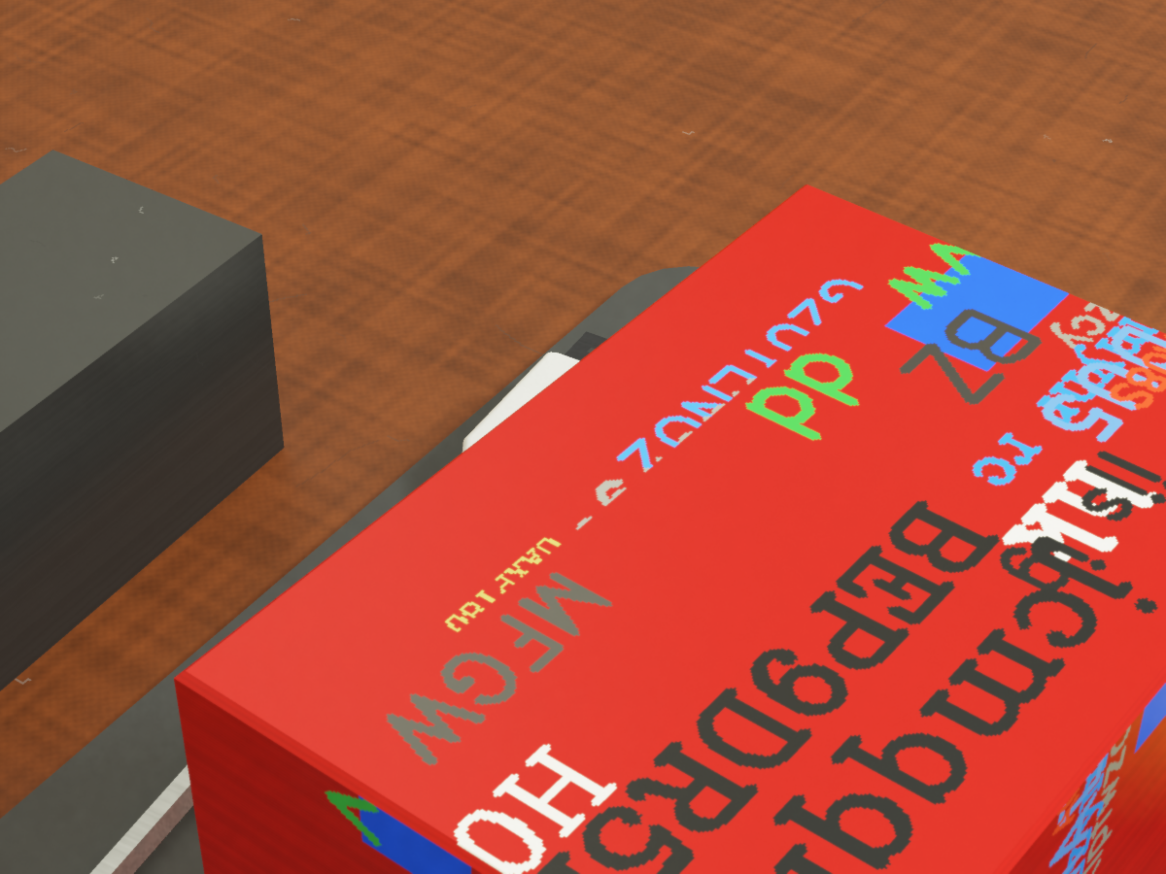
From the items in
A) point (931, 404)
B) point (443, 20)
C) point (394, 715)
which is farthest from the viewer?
point (443, 20)

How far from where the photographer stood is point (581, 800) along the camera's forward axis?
19.9 cm

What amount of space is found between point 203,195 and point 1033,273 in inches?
5.92

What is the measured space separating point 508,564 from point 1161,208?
0.785 ft

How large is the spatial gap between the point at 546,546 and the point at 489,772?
29 millimetres

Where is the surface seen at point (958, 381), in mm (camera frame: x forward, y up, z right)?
(243, 6, 39)

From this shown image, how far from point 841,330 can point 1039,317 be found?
0.071 feet

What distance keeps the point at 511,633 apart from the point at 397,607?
0.44 inches

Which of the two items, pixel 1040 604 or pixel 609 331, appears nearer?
pixel 1040 604

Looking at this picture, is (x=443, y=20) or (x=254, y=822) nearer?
(x=254, y=822)

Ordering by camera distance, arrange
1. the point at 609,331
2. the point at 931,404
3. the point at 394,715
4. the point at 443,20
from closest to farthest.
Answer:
1. the point at 394,715
2. the point at 931,404
3. the point at 609,331
4. the point at 443,20

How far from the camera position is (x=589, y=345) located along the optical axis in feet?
1.25

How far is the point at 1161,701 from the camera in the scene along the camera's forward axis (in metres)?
0.21

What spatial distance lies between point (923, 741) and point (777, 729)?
0.042 ft

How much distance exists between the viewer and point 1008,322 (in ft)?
0.82

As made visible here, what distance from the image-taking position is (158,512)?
1.146 feet

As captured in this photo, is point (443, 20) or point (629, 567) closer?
point (629, 567)

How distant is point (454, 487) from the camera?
0.23 metres

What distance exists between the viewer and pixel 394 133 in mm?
444

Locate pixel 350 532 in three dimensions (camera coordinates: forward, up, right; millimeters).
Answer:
(354, -15, -35)

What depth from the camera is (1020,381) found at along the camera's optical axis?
0.797 ft

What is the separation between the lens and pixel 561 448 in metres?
0.23

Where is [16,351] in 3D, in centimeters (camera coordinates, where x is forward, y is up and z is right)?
(32.4, 1.2, -7.9)
